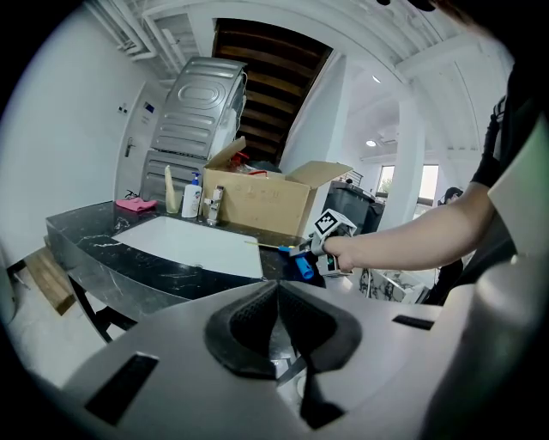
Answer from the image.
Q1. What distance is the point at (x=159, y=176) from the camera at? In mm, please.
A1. Estimated at 718 mm.

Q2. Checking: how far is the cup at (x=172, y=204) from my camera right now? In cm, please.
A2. Close to 49.7 cm.

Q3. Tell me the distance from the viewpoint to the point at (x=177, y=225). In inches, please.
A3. It's about 16.7 in away.

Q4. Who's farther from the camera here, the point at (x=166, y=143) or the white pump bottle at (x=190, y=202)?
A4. The point at (x=166, y=143) sits farther back.

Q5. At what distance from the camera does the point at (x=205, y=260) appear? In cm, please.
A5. Close to 28.7 cm.

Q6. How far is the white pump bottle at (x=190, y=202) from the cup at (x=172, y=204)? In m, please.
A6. Just about 0.095 m.

